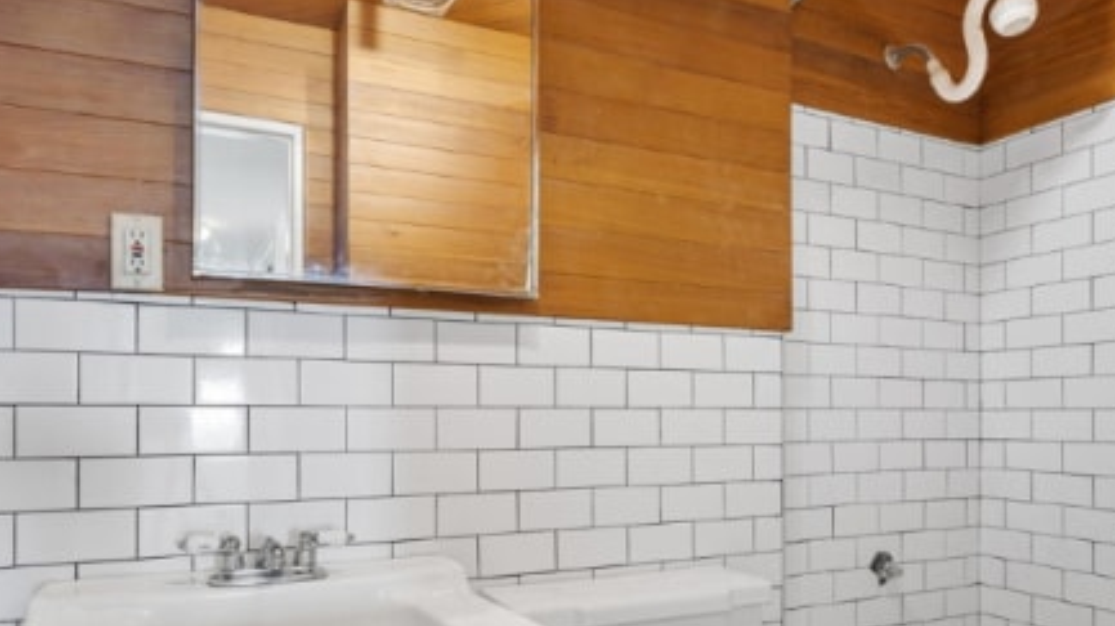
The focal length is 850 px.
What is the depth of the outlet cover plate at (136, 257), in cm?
137.9
